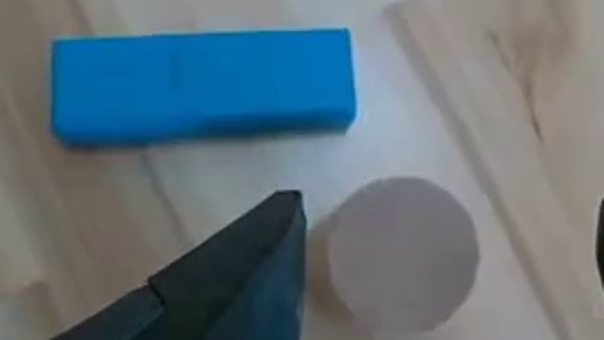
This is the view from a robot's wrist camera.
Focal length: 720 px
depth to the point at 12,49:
0.201 metres
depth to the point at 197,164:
0.199 metres
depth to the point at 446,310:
0.137 metres
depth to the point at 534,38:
0.210 metres
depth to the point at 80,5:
0.204 metres
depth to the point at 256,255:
0.086 metres
